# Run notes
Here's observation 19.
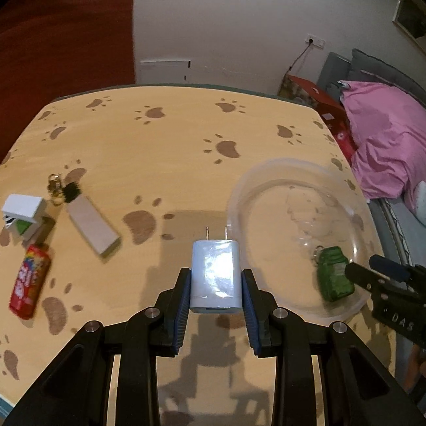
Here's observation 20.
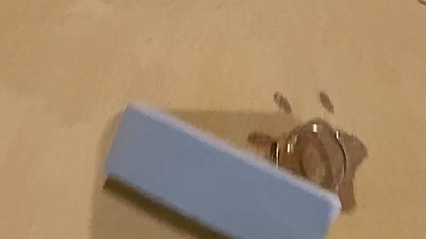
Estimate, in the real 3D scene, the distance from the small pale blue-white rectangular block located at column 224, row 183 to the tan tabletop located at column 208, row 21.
10.9 centimeters
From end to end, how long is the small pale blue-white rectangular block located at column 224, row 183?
8.9 centimeters
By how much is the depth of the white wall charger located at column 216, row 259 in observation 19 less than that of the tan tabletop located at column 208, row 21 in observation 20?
8.6 centimeters
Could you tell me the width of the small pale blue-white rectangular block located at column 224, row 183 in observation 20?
3.3 centimeters
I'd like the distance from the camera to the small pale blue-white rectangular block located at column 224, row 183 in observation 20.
14.0 centimeters
